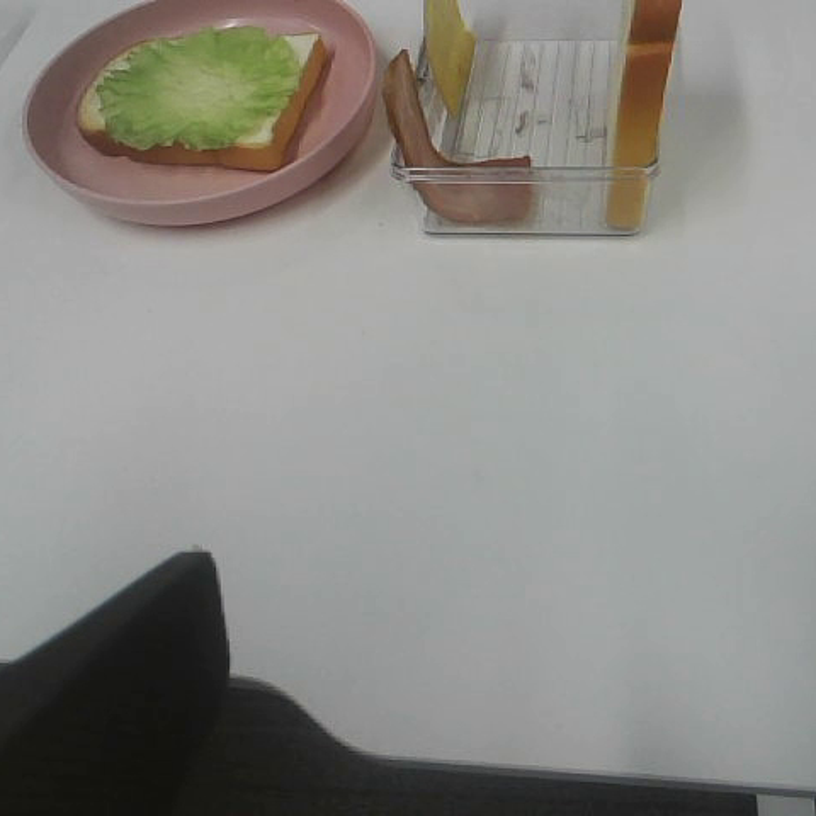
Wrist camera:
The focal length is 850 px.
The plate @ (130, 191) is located 17.3 inches from the end effector's fingertips.
